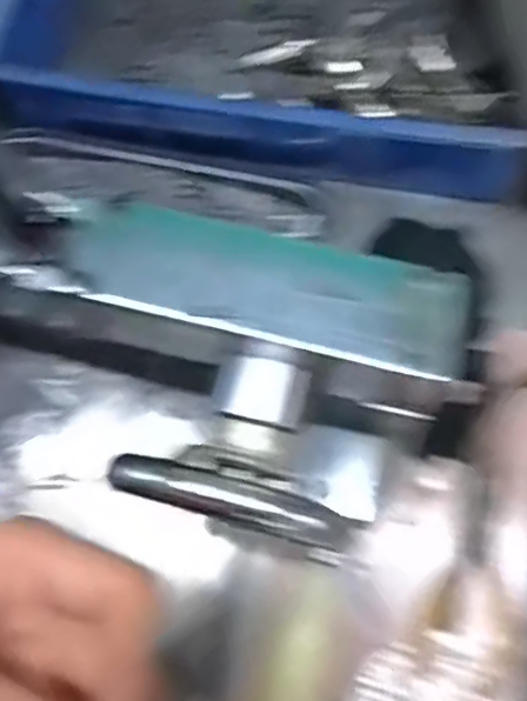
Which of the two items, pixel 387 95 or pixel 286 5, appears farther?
pixel 286 5

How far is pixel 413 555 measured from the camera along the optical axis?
0.40 metres

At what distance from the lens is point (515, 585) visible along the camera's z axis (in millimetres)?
380

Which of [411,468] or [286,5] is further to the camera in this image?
[286,5]

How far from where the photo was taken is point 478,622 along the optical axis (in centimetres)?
38.0

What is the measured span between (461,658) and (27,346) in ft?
1.04

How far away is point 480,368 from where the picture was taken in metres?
0.41

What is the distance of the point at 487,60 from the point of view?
0.44m

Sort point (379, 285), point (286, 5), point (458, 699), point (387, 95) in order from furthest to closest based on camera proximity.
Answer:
point (286, 5) > point (387, 95) > point (458, 699) > point (379, 285)

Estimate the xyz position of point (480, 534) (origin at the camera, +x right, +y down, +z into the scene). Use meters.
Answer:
(0.126, 0.106, 0.392)

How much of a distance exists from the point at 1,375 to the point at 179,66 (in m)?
0.24

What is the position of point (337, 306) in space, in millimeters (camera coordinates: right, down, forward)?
(29, -17, 262)

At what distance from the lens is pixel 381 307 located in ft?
0.84

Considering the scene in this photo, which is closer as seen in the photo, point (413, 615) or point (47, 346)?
point (413, 615)

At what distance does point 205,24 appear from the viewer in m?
0.47

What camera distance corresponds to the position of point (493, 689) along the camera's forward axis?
369mm

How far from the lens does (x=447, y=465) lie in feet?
1.33

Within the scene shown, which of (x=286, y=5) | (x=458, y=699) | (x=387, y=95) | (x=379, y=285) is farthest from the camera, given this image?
(x=286, y=5)

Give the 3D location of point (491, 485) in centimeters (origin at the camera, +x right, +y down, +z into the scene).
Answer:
(13.4, 7.9, 39.6)

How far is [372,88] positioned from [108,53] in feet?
0.69

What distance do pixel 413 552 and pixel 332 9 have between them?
365mm

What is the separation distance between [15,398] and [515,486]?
31.0 cm

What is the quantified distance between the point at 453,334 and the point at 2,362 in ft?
1.00
